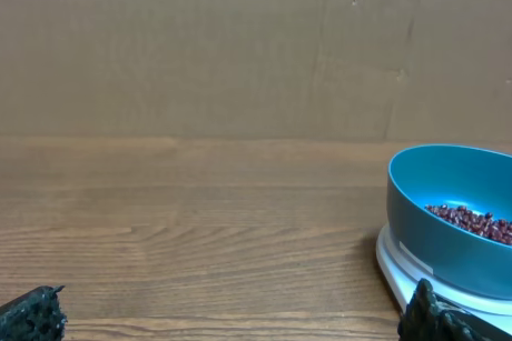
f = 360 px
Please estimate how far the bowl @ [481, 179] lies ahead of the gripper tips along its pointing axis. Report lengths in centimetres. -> 26.1
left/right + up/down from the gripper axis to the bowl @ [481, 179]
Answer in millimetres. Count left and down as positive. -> [-248, 89]
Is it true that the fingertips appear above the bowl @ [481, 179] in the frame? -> no
